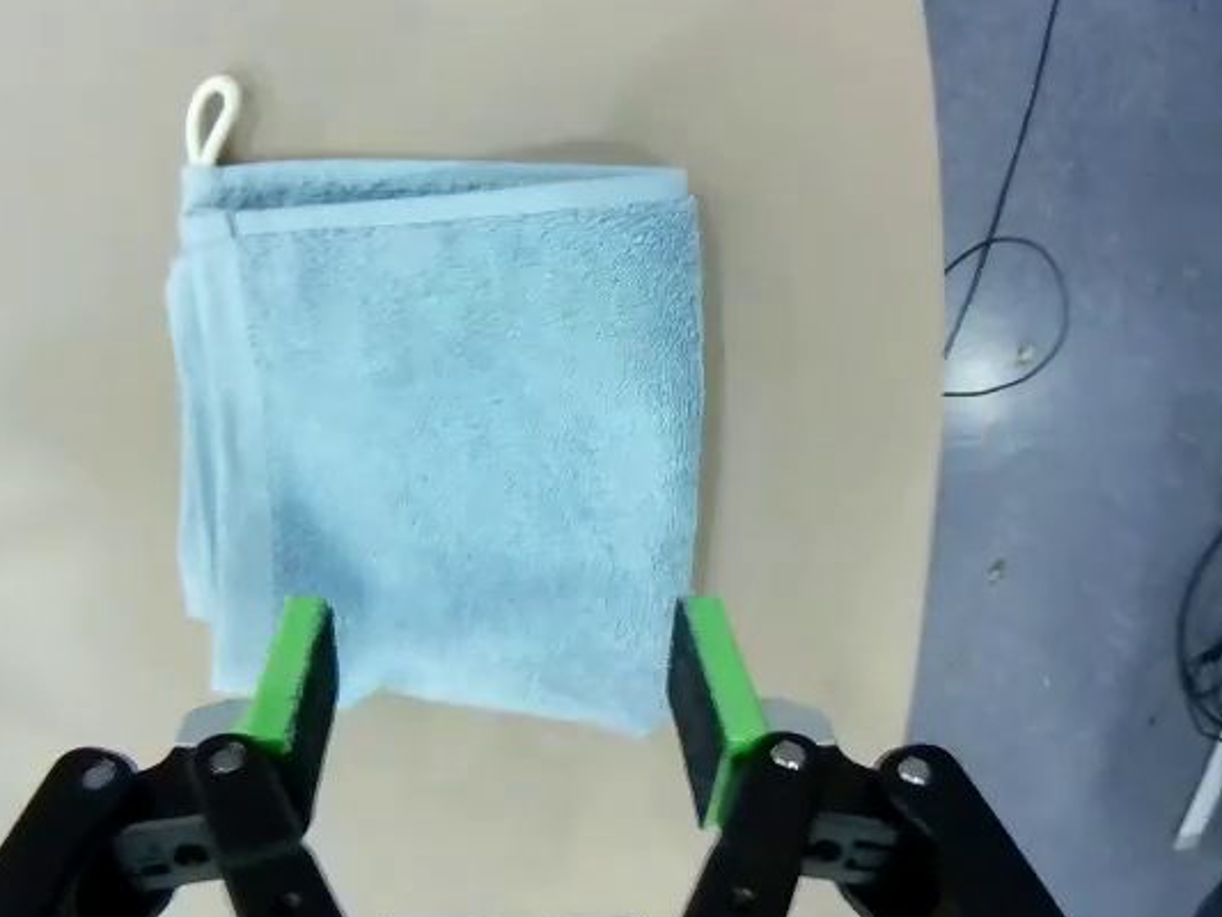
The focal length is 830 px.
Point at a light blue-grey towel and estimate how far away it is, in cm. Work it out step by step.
Position in the image: (441, 356)
Edges: (425, 697), (439, 163)
Span in pixels = √((439 − 425)² + (697 − 163)²) = 534 px
Actual span ≈ 17.4 cm
Distance = focal length × actual span / span in pixels = 830 × 17.4 / 534 = 27.0 cm
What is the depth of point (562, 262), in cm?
23.0
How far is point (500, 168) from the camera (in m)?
0.245
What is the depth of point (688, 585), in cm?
25.1
